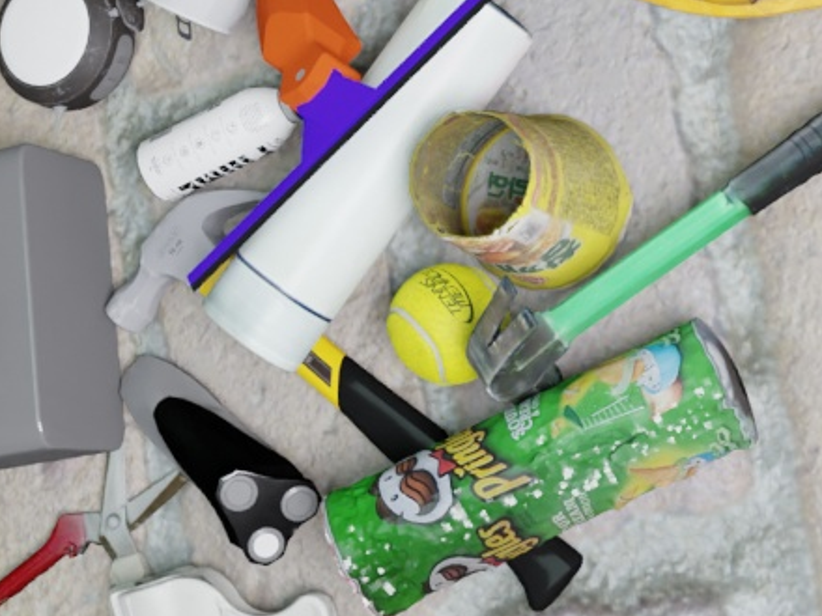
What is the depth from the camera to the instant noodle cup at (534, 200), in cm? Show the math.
Edge pixels: (409, 196), (632, 196)
Real span across the view ≈ 11.7 cm
Span in the image = 632 - 409 = 223 px
Focal length ≈ 1710 px
Depth = focal length · real span / span in the image = 1710 · 11.7 / 223 = 89.7 cm
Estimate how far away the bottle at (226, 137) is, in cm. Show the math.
Edge pixels: (143, 182), (285, 107)
Real span across the view ≈ 9.5 cm
Span in the image = √((285 - 143)² + (182 - 107)²) = 161 px
Depth = focal length · real span / span in the image = 1710 · 9.5 / 161 = 100.9 cm
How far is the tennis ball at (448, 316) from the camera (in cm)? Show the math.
Edge pixels: (441, 263), (441, 386)
Real span across the view ≈ 6.7 cm
Span in the image = 386 - 263 = 123 px
Depth = focal length · real span / span in the image = 1710 · 6.7 / 123 = 93.1 cm
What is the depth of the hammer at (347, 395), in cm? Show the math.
Edge pixels: (140, 257), (581, 560)
Real span across the view ≈ 30.5 cm
Span in the image = √((581 - 140)² + (560 - 257)²) = 535 px
Depth = focal length · real span / span in the image = 1710 · 30.5 / 535 = 97.5 cm
